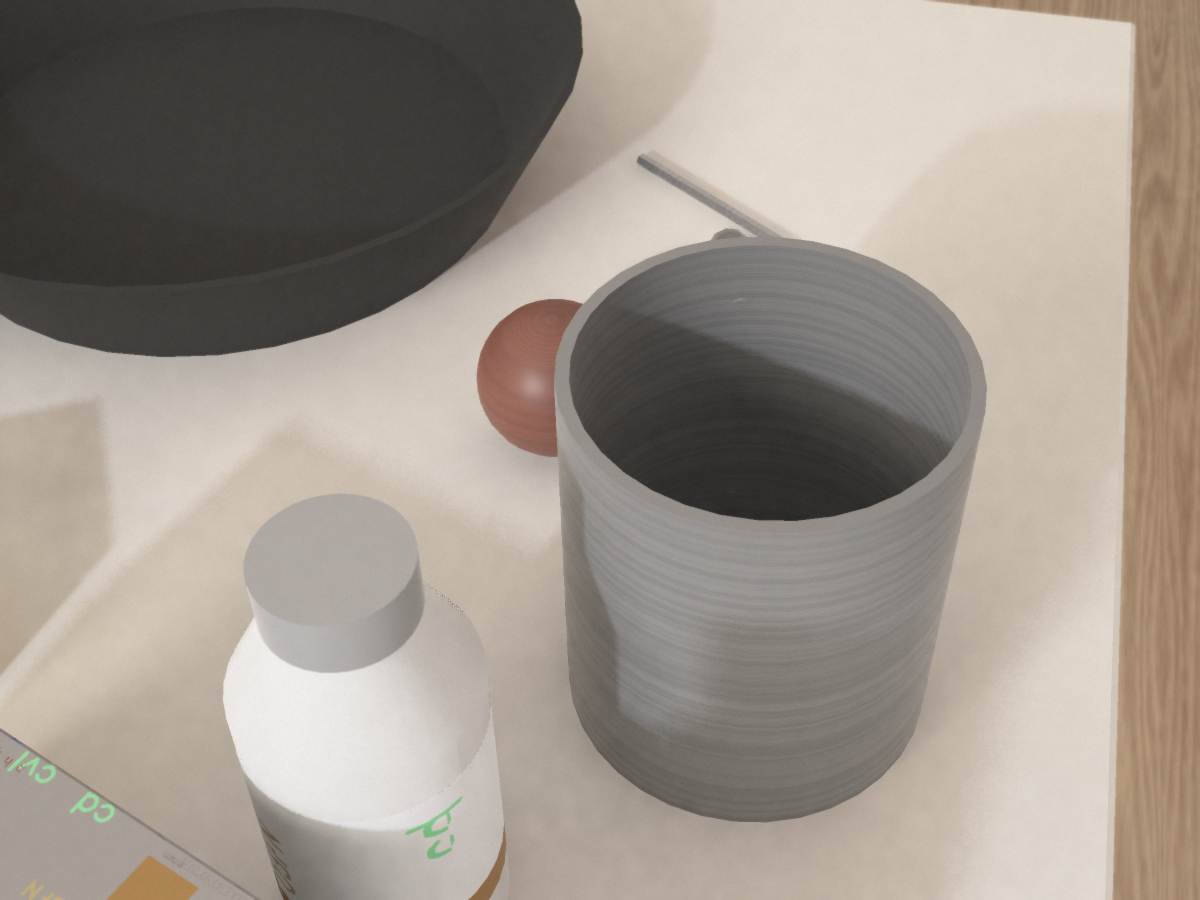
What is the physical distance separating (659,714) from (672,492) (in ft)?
0.244

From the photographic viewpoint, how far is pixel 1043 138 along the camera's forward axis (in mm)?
553

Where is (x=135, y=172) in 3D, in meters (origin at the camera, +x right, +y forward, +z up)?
(-0.154, 0.541, 0.092)

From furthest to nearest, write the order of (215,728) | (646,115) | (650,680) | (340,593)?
(646,115) → (215,728) → (650,680) → (340,593)

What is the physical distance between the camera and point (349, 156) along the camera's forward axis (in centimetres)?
54.6

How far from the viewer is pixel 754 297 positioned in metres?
0.369

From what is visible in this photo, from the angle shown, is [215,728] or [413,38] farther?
[413,38]

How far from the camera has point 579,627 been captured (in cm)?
36.2

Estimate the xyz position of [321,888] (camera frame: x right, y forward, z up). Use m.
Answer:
(-0.054, 0.318, -0.085)

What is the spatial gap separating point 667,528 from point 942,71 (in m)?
0.331

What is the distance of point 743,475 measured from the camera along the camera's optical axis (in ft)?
1.348

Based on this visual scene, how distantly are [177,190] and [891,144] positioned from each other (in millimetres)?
238

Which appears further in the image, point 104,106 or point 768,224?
point 104,106

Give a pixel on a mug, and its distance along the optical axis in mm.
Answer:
(767,428), 398 mm

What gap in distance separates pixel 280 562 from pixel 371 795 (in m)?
0.046

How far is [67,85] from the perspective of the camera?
0.578 m

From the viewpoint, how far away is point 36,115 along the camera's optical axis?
565 millimetres

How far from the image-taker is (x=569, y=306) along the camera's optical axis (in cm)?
43.4
